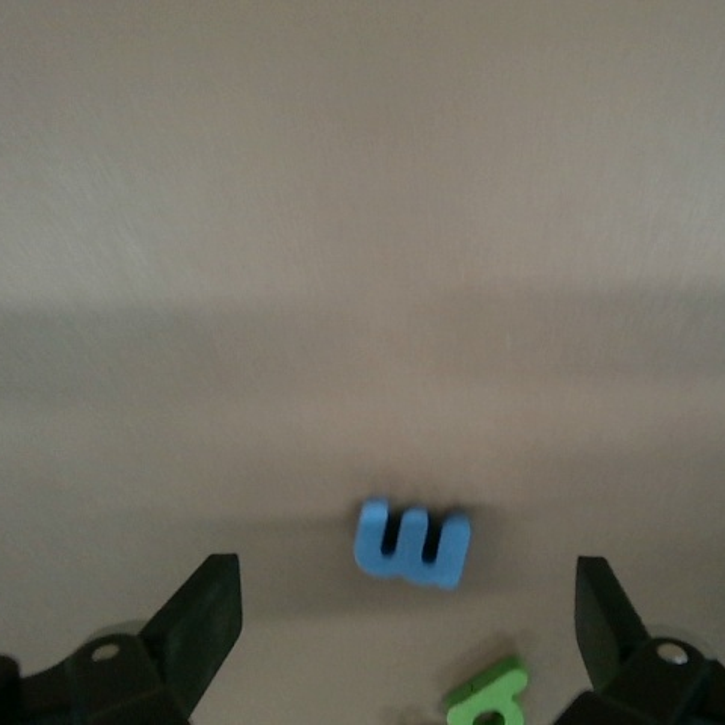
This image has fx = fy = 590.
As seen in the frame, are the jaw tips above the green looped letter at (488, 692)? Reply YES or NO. YES
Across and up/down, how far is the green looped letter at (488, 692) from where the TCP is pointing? right: 3 cm; down: 5 cm
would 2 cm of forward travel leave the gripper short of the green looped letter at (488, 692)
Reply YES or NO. YES
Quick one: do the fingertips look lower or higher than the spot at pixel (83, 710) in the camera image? higher
